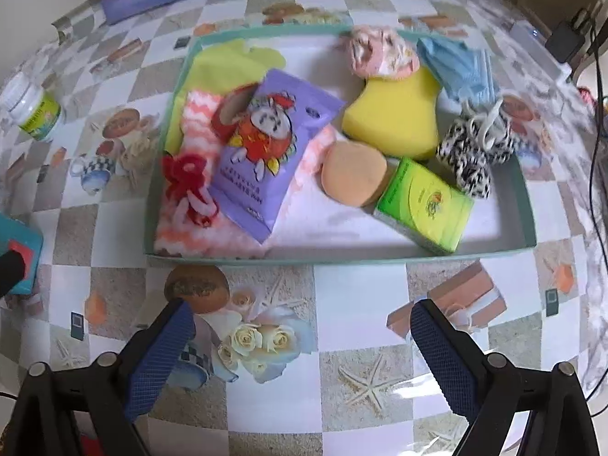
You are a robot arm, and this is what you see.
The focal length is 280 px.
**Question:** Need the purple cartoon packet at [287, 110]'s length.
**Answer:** 10.1 cm

